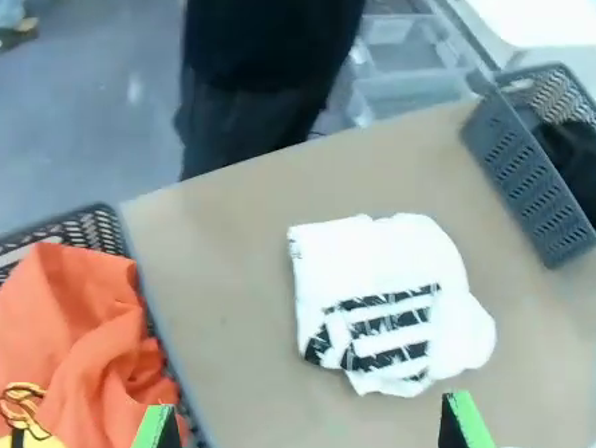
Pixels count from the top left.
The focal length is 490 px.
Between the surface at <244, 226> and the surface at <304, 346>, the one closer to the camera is the surface at <304, 346>.
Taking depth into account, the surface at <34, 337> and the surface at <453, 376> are 487 mm apart.
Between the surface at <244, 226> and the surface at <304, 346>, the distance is 174 mm.
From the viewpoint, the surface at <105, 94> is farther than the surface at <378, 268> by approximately 1144 mm.
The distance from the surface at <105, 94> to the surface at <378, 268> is 1515 mm.
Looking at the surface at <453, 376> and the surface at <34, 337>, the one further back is the surface at <453, 376>.
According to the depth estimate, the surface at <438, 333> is 536 mm from the camera.
